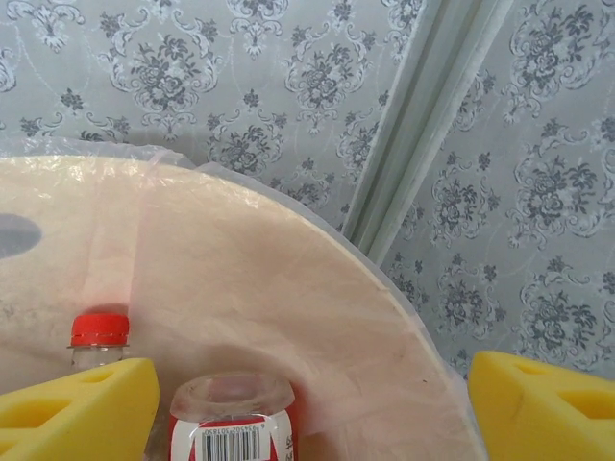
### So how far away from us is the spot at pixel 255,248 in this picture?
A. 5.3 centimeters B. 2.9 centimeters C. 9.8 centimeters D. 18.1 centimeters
D

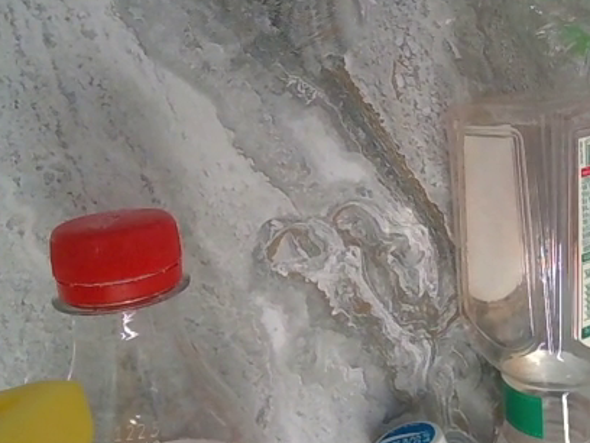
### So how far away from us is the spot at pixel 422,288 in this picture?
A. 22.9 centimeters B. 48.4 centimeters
A

